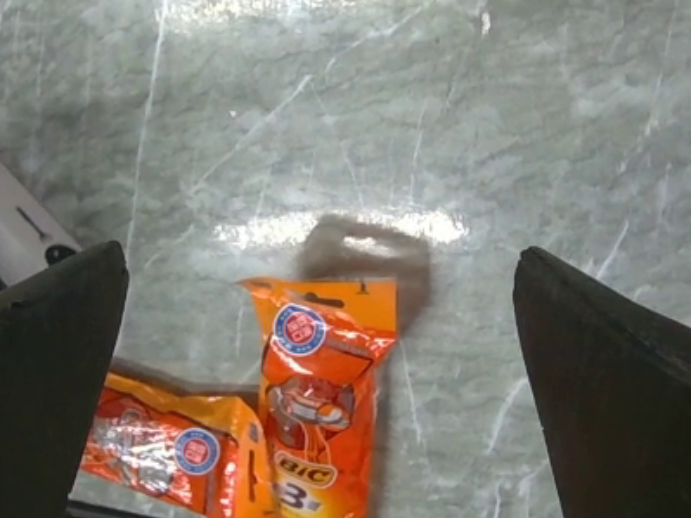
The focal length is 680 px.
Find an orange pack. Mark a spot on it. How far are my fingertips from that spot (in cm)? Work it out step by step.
Where the fingertips would meet: at (314, 261), depth ~ 14.9 cm
Orange pack: at (193, 453), depth ~ 36.3 cm
Ahead = object depth - fingertip depth = 36.3 - 14.9 = 21.4 cm
Right of the fingertips ~ -7.3 cm
Down from the fingertips ~ 13.0 cm
Straight-line distance = sqrt(ahead**2 + right**2 + down**2) = sqrt(21.4**2 + (-7.3)**2 + 13.0**2) = 26.1 cm
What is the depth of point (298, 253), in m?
0.34
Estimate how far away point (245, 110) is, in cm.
33.2
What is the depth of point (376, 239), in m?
0.32
